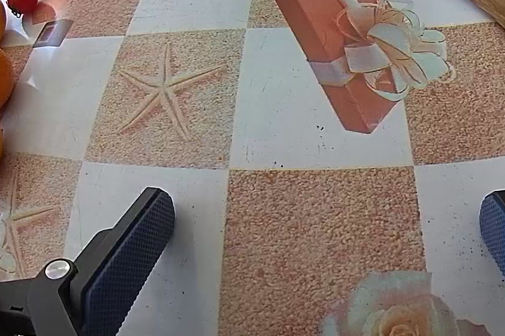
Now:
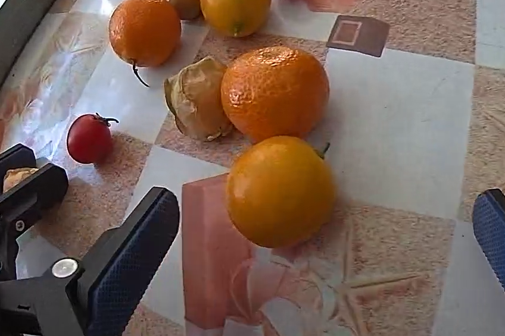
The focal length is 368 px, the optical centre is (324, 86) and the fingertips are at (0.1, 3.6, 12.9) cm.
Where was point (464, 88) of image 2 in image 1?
[111, 55]
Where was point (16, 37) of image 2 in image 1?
out of view
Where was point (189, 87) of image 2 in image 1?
out of view
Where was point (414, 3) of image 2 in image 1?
[96, 0]
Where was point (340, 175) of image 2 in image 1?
[15, 135]
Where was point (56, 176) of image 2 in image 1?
out of view
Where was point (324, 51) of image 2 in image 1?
[30, 51]
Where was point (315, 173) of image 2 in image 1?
out of view
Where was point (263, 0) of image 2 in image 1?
out of view
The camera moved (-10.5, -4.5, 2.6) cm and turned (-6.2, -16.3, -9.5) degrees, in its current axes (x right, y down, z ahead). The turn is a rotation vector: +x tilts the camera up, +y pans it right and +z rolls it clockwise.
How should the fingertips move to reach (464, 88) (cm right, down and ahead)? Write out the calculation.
In image 1: (111, 55)
Lens distortion: too large to triangulate
Depth ≈ 14.2 cm
Right of the camera ≈ 5.7 cm
Down from the camera ≈ 0.1 cm
Offset = (right, down, depth) - fingertips = (5.7, 0.1, 14.2) - (0.1, 3.6, 12.9) = (5.6, -3.5, 1.3) cm
Would the fingertips close on that exact spot? no
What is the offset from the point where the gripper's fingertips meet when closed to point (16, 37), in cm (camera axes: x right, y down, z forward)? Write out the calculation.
In image 1: out of view, so can't triangulate
Depth ≈ 19.4 cm
Right of the camera ≈ -22.2 cm
Down from the camera ≈ -3.5 cm
Offset = (right, down, depth) - fingertips = (-22.2, -3.5, 19.4) - (0.1, 3.6, 12.9) = (-22.3, -7.1, 6.5) cm
Would the fingertips close on that exact spot? no
